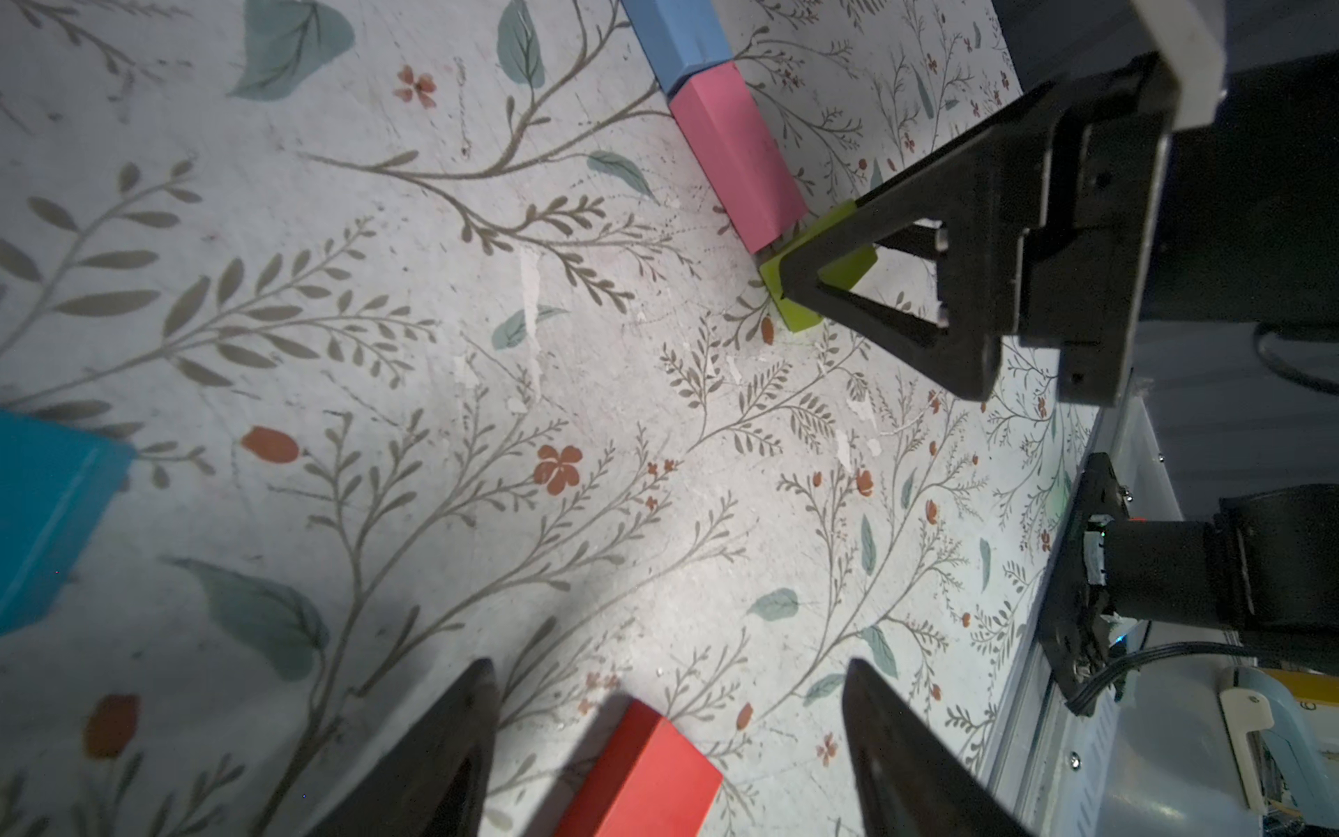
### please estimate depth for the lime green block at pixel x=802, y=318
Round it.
0.19m

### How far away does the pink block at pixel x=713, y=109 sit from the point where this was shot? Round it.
0.17m

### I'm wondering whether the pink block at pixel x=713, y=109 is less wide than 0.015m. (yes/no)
no

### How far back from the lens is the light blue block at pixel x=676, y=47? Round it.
0.16m

